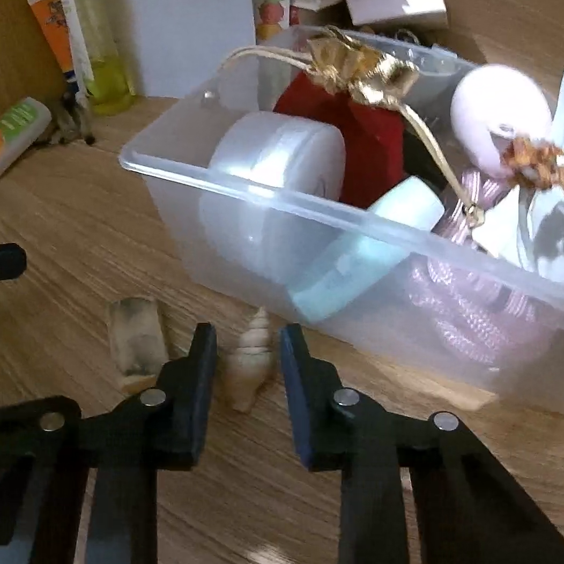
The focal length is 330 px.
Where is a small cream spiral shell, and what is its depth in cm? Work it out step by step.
Pixel: (248, 364)
Edges: (234, 349), (273, 375)
Apparent size = sqrt((273 - 234)^2 + (375 - 349)^2) = 47 px
Physical size: about 1.9 cm
Depth = focal length * physical size / apparent size = 330 * 1.9 / 47 = 13.3 cm
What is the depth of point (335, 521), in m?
0.086
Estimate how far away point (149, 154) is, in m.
0.103
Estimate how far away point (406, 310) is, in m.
0.090
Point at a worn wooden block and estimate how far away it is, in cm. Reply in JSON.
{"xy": [137, 341], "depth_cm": 12.6}
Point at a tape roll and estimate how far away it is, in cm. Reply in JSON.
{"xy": [276, 176], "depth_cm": 10.0}
